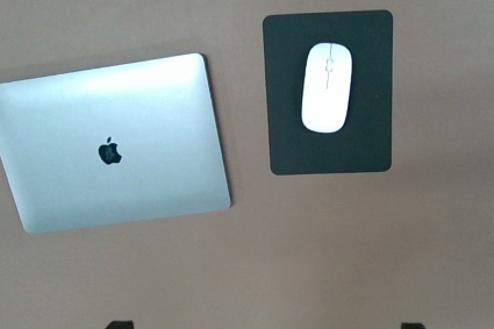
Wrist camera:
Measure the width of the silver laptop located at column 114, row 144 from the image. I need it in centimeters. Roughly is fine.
21 cm
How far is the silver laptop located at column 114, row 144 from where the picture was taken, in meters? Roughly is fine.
0.61 m
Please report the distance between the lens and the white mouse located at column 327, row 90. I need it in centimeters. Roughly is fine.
56 cm
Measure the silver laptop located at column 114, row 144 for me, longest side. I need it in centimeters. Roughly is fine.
31 cm
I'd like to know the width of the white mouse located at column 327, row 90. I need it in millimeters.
57 mm
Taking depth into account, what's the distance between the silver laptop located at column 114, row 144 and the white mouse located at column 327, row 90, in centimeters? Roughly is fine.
29 cm
